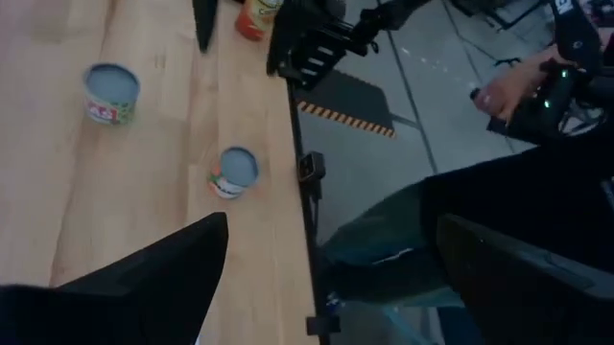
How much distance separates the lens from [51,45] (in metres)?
0.44

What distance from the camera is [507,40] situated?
5117mm

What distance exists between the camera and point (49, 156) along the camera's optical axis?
1.249 ft

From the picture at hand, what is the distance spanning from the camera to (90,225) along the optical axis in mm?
375

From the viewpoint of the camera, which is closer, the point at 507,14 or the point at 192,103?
the point at 192,103

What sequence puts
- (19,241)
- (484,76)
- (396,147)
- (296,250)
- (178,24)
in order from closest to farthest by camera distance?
1. (19,241)
2. (296,250)
3. (178,24)
4. (396,147)
5. (484,76)

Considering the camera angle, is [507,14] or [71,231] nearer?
[71,231]

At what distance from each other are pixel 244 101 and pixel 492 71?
4.99m

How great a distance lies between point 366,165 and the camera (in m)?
2.12

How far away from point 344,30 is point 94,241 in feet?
2.60

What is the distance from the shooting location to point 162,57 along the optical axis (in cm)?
53.3

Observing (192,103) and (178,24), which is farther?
(178,24)

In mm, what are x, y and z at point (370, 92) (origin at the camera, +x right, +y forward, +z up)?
(497, 2495, 671)

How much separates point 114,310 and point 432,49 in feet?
13.79

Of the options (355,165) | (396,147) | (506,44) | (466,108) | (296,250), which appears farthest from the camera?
(506,44)

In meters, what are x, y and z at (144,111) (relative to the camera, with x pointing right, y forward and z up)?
(-0.253, 0.474, 0.099)

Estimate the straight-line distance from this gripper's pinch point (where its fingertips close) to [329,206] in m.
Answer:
1.69

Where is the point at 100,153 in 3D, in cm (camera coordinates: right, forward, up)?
(-28.1, 41.4, 3.0)

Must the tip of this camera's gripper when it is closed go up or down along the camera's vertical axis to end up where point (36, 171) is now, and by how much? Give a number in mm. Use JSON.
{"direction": "up", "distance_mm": 25}

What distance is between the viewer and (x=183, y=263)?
0.245 feet

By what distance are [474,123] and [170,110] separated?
11.819 feet

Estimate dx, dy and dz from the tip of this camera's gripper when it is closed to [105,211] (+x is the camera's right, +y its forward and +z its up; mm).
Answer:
(-268, 280, -26)

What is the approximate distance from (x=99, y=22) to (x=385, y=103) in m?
2.29

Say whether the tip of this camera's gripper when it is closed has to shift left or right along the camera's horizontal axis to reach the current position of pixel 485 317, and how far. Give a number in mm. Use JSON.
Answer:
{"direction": "right", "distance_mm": 38}

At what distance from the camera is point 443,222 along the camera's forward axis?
104 mm

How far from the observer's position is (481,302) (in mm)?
85

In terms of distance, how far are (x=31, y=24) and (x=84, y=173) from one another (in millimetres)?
241
